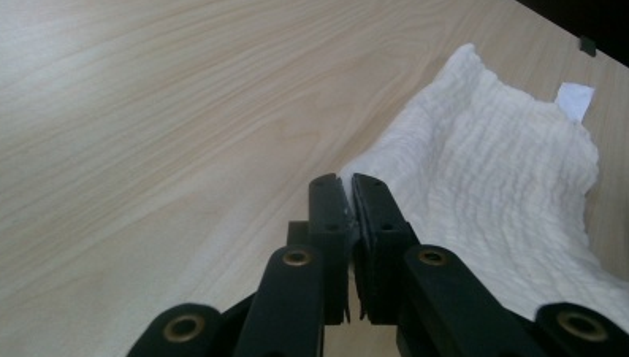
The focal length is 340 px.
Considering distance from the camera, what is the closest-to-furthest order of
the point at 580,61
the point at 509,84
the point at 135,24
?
1. the point at 135,24
2. the point at 509,84
3. the point at 580,61

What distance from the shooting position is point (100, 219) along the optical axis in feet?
0.470

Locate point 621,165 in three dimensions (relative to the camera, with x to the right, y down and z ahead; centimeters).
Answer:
(26.6, -1.1, 29.8)

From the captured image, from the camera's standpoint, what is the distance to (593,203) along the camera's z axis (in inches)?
9.97

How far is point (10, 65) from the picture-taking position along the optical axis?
17.3cm

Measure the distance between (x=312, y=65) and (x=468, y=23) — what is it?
0.230m

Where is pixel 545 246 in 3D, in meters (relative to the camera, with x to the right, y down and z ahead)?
(0.132, 0.039, 0.196)

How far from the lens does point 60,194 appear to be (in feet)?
0.474

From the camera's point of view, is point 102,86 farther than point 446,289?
Yes

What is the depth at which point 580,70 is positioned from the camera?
1.297ft

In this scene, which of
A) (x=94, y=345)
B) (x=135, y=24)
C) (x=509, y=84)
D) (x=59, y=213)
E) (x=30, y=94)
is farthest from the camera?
(x=509, y=84)

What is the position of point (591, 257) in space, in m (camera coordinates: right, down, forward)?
(0.168, 0.048, 0.208)

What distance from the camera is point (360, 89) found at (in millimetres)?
248

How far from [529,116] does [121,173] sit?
0.936ft

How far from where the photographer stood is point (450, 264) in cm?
6.8

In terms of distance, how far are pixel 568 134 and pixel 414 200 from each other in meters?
0.170

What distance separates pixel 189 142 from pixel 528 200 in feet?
0.672

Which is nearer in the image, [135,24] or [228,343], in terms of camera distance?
[228,343]

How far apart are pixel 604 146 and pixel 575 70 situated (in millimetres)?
130

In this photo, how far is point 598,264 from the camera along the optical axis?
0.210m

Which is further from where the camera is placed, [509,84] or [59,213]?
[509,84]

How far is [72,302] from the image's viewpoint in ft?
0.406

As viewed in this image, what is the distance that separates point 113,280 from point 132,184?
0.045m
